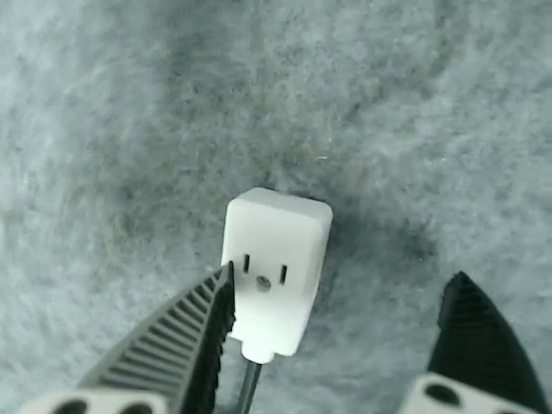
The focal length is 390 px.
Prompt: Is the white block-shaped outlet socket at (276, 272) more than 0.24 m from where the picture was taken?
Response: no

